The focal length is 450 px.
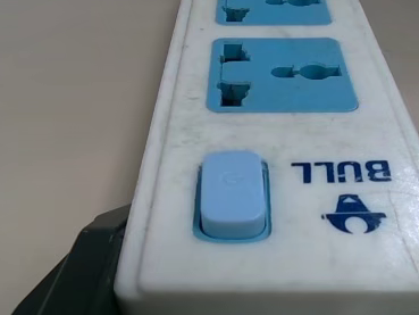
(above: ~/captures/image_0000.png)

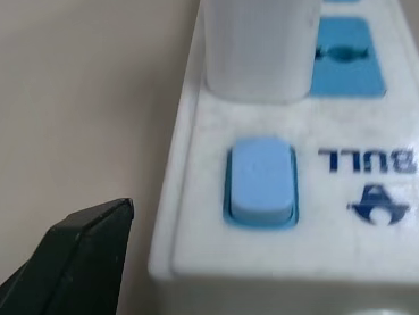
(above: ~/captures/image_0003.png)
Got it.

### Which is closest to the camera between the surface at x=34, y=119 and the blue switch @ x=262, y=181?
Between the surface at x=34, y=119 and the blue switch @ x=262, y=181, the one closer to the camera is the blue switch @ x=262, y=181.

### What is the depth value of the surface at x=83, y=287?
From where the picture was taken, the surface at x=83, y=287 is about 7 cm away.

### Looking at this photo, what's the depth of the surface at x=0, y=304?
Judging by eye, the surface at x=0, y=304 is 6 cm from the camera.

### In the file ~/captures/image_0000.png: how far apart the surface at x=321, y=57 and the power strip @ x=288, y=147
Between the surface at x=321, y=57 and the power strip @ x=288, y=147, the distance is 3 cm.

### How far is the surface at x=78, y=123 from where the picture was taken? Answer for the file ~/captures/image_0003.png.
The estimated depth of the surface at x=78, y=123 from the camera is 15 cm.

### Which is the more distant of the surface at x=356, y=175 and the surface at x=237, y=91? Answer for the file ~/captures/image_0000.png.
Measured from the camera, the farther of the surface at x=356, y=175 and the surface at x=237, y=91 is the surface at x=237, y=91.

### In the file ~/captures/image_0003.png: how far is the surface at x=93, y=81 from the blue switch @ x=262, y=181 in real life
The surface at x=93, y=81 lies at a distance from the blue switch @ x=262, y=181 of about 10 cm.

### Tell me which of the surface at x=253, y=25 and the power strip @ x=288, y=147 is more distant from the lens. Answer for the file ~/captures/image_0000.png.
Between the surface at x=253, y=25 and the power strip @ x=288, y=147, the one lying at greater depth is the surface at x=253, y=25.

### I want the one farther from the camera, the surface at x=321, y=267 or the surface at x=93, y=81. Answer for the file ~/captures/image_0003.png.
Of the surface at x=321, y=267 and the surface at x=93, y=81, the one with the larger depth is the surface at x=93, y=81.

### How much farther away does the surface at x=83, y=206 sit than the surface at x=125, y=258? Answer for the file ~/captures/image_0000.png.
Along the optical axis, the surface at x=83, y=206 lies beyond the surface at x=125, y=258 by 6 cm.

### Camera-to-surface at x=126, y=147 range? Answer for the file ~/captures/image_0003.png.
The depth of the surface at x=126, y=147 is 14 cm.

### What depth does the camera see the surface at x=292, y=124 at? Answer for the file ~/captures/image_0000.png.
The z-distance from the camera to the surface at x=292, y=124 is 9 cm.

